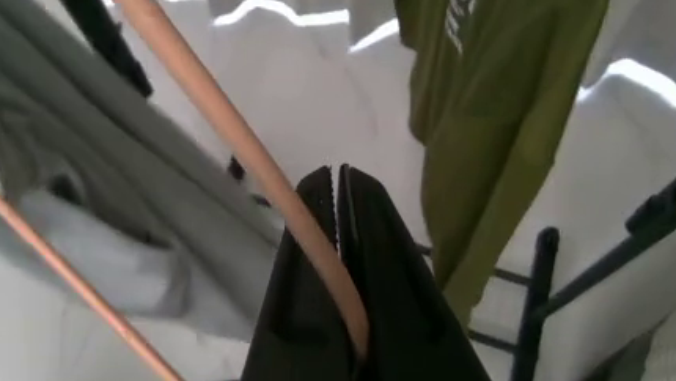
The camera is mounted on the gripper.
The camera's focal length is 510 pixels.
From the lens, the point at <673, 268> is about 107.1 cm away.
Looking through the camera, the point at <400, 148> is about 121.7 cm away.
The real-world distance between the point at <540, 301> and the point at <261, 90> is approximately 81.9 cm.
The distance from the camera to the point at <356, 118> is 126.2 cm.
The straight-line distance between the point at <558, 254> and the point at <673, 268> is 22.1 cm.
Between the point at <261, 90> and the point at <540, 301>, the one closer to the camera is the point at <540, 301>.
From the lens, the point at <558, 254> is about 109.3 cm away.
